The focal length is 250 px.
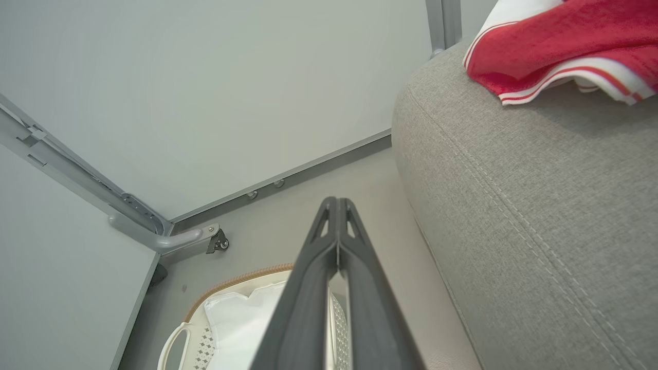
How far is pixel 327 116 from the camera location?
2.202 ft

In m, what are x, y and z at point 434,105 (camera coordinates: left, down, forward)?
(-0.124, -0.093, 0.292)

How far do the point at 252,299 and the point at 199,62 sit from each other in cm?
51.5

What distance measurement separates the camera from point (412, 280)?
49.0 centimetres

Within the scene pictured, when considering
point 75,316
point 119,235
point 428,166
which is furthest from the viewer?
point 119,235

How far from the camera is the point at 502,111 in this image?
0.22 metres

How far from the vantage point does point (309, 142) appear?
71.6 centimetres

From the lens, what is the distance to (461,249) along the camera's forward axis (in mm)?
227

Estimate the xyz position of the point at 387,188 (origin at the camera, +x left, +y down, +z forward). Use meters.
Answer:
(-0.158, 0.012, 0.668)

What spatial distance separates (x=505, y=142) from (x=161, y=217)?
37.63 inches

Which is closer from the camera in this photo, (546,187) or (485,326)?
(546,187)

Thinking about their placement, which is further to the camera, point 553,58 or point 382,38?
point 382,38

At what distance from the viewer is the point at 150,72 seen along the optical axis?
546 mm

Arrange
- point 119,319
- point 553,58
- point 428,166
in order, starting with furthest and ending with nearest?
point 119,319, point 428,166, point 553,58

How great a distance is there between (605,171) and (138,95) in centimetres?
77.5

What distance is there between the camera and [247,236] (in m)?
0.77

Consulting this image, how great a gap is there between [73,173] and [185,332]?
0.53 meters

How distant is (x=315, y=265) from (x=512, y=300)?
6.94 inches

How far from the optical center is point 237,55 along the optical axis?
0.55 metres

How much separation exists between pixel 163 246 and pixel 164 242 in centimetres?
1.5

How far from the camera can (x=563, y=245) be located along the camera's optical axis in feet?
0.49

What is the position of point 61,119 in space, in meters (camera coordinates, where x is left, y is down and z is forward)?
(0.650, -0.159, 0.581)

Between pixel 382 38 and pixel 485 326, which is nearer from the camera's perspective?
pixel 485 326
